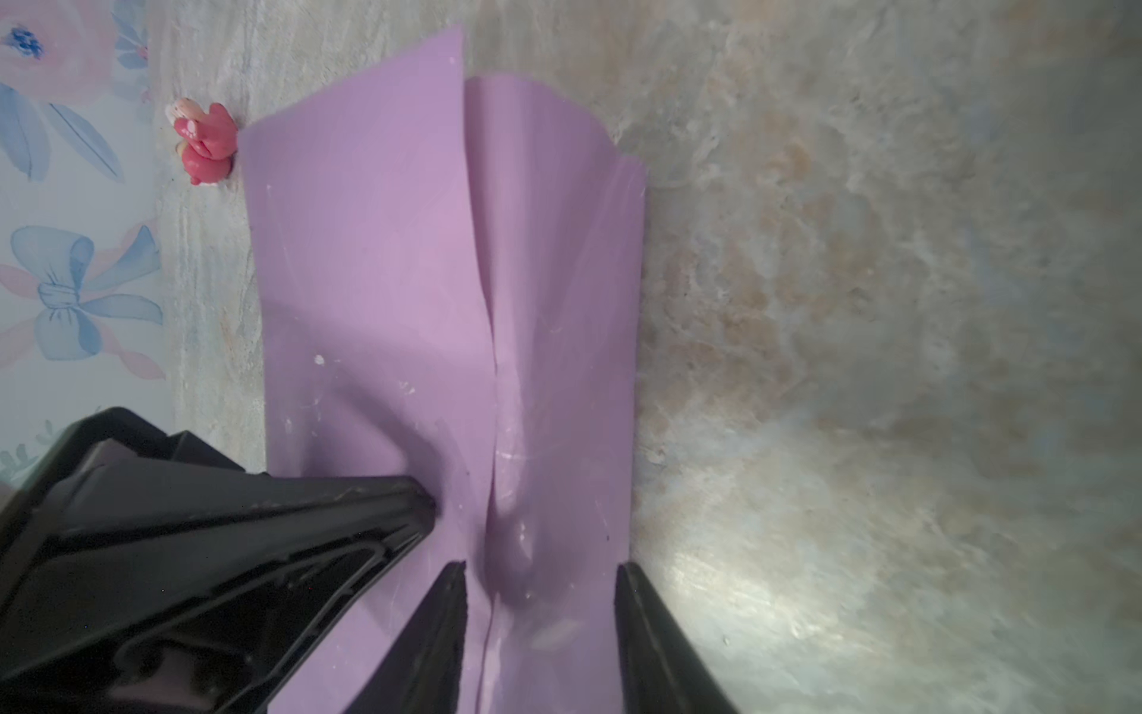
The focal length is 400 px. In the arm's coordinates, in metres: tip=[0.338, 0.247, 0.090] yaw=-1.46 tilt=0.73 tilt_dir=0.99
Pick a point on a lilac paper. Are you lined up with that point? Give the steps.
Lilac paper: at (442, 363)
Where the gripper would land if lowered vertically: (646, 490)
Gap right in the image: about -0.022 m
Gap up in the image: about 0.049 m
Image right, in the arm's axes = (cos(yaw), sin(yaw)) = (cos(-1.46), sin(-1.46)) = (0.111, -0.994)
Image up, in the arm's axes = (-sin(yaw), cos(yaw)) = (0.994, 0.111)
Move = gap right * image right + gap up * image up = -0.022 * (0.111, -0.994) + 0.049 * (0.994, 0.111) = (0.046, 0.027) m
New position = tip + move = (0.338, 0.247) + (0.046, 0.027) = (0.384, 0.274) m
Distance to move = sqrt(0.046^2 + 0.027^2) = 0.053 m
Lined up (within 0.02 m)? 0.053 >= 0.02, so no
